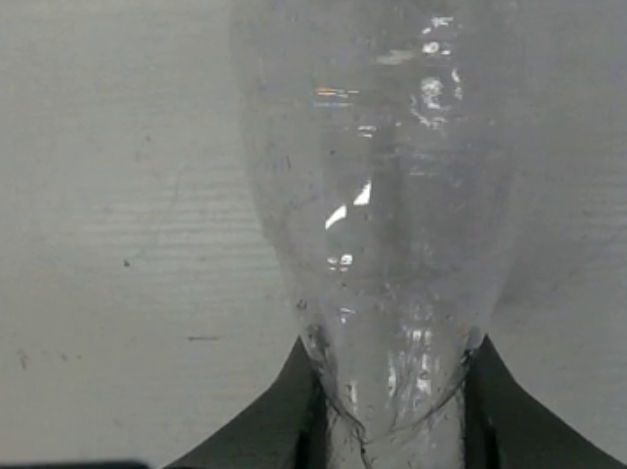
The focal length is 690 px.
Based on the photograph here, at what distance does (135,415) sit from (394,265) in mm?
106

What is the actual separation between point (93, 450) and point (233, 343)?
2.69 inches

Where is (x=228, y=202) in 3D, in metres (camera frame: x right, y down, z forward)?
(-0.022, -0.008, 0.187)

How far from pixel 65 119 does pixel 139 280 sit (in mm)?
48

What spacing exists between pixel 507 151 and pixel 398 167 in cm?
2.5

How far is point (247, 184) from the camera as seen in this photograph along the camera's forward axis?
18.3cm

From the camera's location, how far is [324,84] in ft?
0.516

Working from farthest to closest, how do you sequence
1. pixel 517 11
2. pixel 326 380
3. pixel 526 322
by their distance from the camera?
pixel 526 322 > pixel 517 11 > pixel 326 380

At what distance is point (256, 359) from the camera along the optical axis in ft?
0.663

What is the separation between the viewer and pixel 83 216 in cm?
20.1

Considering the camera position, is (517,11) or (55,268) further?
(55,268)

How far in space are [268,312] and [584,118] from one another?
0.323 ft

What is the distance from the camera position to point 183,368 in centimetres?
21.0

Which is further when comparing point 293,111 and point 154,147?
point 154,147

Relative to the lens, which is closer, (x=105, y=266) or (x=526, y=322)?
(x=526, y=322)

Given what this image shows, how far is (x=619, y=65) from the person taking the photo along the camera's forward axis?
5.82 inches

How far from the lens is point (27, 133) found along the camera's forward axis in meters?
0.196

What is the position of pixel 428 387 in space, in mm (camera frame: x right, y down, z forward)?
(20, 27, 120)

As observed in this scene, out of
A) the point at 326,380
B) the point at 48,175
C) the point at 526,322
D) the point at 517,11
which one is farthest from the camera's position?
the point at 48,175

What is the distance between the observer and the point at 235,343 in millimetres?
202

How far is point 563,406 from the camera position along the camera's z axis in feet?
0.301

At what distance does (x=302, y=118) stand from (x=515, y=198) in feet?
0.177

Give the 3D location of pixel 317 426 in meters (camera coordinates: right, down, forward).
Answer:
(0.001, 0.032, 0.115)
